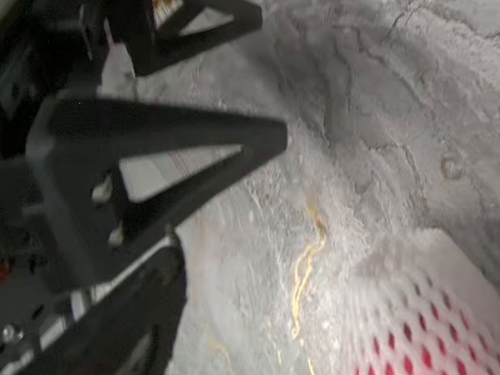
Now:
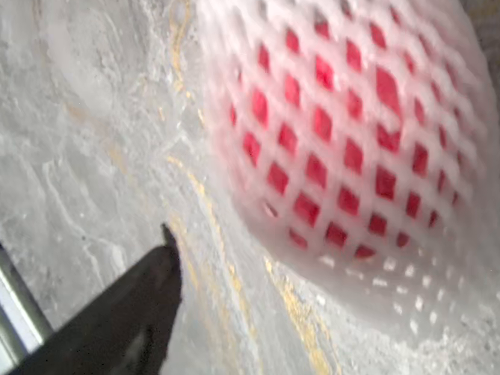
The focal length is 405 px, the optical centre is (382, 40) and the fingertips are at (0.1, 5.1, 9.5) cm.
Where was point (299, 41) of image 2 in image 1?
[413, 368]
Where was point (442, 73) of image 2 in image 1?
out of view
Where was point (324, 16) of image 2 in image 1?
[428, 352]
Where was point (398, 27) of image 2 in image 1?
[474, 362]
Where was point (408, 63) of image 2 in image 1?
out of view
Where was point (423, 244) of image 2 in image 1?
out of view
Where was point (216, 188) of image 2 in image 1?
out of view
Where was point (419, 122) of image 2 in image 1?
out of view
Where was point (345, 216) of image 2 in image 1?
out of view
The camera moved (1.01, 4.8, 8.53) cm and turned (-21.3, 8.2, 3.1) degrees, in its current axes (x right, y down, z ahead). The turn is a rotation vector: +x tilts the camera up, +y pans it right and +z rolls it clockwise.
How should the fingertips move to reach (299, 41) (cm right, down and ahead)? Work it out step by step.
Same point in image 1: (413, 368)
Lens distortion: small, but non-square pixels can throw off triangulation
Depth by eye ≈ 9.9 cm
Right of the camera = (x − centre x) × depth / focal length = (299 − 382) × 9.9 / 405 = -2.0 cm
Down from the camera = (y − centre y) × depth / focal length = (41 − 40) × 9.9 / 405 = 0.0 cm
Offset = (right, down, depth) − fingertips = (-2.0, 0.0, 9.9) − (0.1, 5.1, 9.5) = (-2.1, -5.1, 0.4) cm
Would closing now pinch that exact spot? no
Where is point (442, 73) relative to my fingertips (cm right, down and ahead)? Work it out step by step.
Same point in image 1: out of view, so can't triangulate
Depth by eye ≈ 10.1 cm
Right of the camera = (x − centre x) × depth / focal length = (442 − 382) × 10.1 / 405 = 1.5 cm
Down from the camera = (y − centre y) × depth / focal length = (73 − 40) × 10.1 / 405 = 0.8 cm
Offset = (right, down, depth) − fingertips = (1.5, 0.8, 10.1) − (0.1, 5.1, 9.5) = (1.4, -4.3, 0.6) cm
Would closing now pinch that exact spot? no
